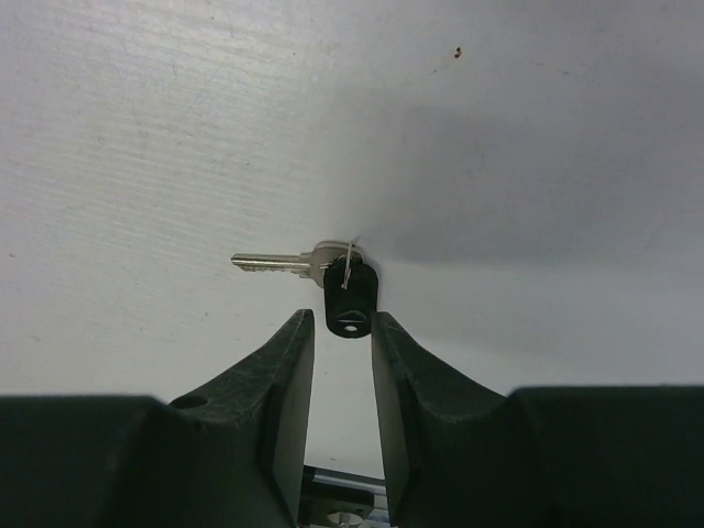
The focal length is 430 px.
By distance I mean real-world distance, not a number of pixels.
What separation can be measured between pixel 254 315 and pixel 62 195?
89 millimetres

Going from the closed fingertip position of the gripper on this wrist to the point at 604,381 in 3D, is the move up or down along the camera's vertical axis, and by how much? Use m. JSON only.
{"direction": "down", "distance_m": 0.039}

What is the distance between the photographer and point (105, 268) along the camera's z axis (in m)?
0.184

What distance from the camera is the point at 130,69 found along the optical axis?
0.125 m

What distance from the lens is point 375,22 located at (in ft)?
0.368

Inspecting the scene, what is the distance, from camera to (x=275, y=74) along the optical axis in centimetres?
12.4

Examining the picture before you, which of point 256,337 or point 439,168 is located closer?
point 439,168

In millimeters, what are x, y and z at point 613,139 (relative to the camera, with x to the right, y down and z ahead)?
(79, -37, 128)

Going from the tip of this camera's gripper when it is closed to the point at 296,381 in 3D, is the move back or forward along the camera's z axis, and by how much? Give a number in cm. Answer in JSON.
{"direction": "back", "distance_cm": 5.4}

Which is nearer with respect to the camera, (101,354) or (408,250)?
(408,250)

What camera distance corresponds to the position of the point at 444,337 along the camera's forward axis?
7.77 inches

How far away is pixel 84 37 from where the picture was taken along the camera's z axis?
0.120 meters

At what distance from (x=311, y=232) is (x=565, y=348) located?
0.128m

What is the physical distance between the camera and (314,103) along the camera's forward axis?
0.421 feet

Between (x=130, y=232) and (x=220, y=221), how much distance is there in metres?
0.039

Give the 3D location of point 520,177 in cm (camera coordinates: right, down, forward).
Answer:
(5.5, -2.7, 14.0)

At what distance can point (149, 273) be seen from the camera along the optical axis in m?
0.184

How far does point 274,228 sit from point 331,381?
0.338 feet

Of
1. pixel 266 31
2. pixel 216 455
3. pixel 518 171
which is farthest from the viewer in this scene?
pixel 518 171

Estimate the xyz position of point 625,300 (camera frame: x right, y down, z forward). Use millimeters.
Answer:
(111, 15, 173)

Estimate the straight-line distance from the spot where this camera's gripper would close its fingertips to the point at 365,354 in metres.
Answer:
0.067

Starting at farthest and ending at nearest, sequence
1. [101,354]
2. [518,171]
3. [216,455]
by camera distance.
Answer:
1. [101,354]
2. [518,171]
3. [216,455]

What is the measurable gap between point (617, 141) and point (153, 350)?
0.222m

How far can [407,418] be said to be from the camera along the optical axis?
0.064 m

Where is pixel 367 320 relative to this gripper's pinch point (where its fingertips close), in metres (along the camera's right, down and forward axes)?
(0.011, 0.006, 0.034)

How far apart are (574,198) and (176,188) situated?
0.137m

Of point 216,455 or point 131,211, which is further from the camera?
point 131,211
